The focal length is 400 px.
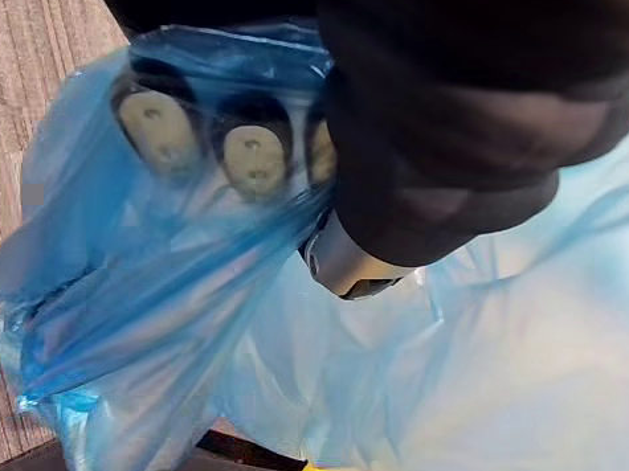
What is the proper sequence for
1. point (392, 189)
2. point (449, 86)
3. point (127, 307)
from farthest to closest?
point (127, 307) → point (392, 189) → point (449, 86)

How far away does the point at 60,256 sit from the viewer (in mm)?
161

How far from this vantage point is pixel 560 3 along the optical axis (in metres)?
0.045

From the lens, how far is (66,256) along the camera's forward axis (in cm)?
15.1

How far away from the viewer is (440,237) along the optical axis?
0.086 m

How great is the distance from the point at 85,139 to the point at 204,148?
76 millimetres

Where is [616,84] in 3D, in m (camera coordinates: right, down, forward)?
(0.047, -0.023, 0.057)

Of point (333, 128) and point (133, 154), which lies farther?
point (133, 154)

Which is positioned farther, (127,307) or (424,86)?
(127,307)

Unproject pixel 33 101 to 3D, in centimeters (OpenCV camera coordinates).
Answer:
(-32.8, -15.9, 49.7)

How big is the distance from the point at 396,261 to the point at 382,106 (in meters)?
0.039

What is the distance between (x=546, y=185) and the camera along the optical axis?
75 mm

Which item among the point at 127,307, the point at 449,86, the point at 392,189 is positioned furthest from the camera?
the point at 127,307

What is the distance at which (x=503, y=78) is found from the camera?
0.175ft

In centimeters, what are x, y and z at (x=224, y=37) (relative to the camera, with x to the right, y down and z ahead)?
(-2.0, -4.4, 8.9)

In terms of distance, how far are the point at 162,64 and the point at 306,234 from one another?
5.1 centimetres

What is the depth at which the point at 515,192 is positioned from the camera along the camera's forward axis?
0.238 feet

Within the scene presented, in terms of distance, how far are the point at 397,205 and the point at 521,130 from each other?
27 mm

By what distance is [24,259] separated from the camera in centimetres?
17.1

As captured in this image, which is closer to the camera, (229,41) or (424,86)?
(424,86)

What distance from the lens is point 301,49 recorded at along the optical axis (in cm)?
8.7

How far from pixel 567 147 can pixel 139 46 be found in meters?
0.093
